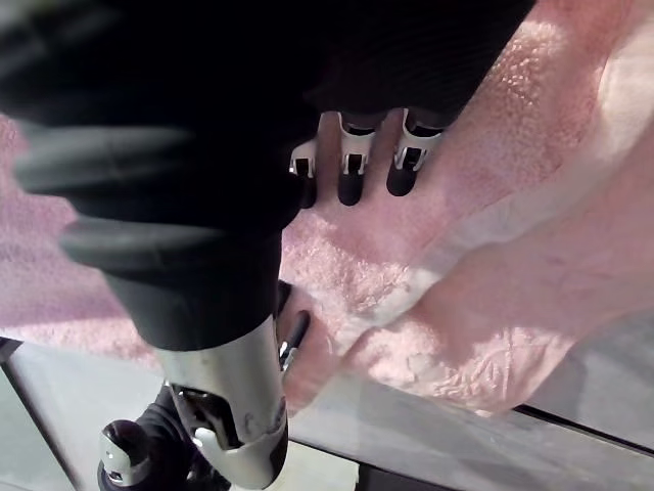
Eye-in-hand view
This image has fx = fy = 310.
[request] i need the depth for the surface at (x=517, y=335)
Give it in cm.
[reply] Roughly 22.0 cm
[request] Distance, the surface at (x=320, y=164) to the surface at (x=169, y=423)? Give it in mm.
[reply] Roughly 190 mm
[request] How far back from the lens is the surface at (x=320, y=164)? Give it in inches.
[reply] Roughly 6.3 in
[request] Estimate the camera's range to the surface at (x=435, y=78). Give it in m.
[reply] Roughly 0.071 m
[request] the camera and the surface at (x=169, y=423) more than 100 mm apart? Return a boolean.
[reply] True
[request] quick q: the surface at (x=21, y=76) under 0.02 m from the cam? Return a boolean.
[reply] False
